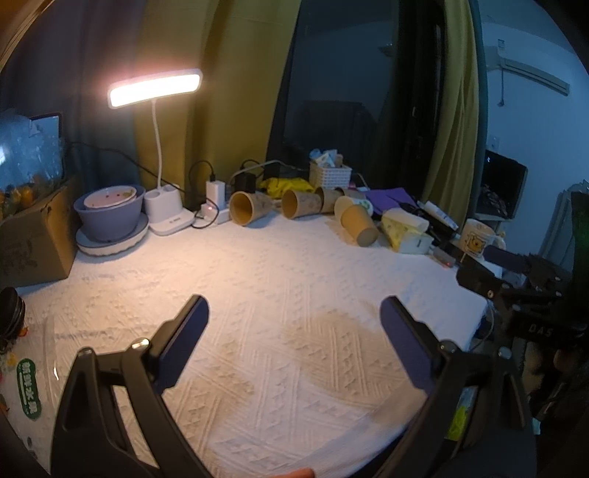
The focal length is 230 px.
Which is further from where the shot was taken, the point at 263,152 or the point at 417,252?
the point at 263,152

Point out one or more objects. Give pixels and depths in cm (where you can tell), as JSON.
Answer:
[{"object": "lit desk lamp", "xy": [157, 88], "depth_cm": 23.9}, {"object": "plain brown cup", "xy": [359, 224], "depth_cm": 45.2}, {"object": "cardboard box", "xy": [33, 239]}]

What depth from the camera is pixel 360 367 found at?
21.8 cm

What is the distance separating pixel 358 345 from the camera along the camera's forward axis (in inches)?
9.73

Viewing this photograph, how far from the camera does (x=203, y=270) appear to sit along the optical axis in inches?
13.46

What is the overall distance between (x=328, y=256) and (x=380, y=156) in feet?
3.025

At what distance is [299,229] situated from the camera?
20.04 inches

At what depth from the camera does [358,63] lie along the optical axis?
0.697 meters

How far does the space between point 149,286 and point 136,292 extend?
0.024 meters

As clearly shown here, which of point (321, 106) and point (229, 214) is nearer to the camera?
point (229, 214)

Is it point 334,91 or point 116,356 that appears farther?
point 334,91

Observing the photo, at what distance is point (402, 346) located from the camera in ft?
0.278

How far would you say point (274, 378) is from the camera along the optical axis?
20.0cm

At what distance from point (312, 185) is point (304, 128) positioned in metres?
0.202

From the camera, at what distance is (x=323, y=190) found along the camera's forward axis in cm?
56.8

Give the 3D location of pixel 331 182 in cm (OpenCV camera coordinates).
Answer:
(11.1, -15.6, 61.6)

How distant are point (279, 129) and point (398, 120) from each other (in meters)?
0.834

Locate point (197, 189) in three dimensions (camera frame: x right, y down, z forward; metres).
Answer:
(-0.232, -0.118, 0.508)
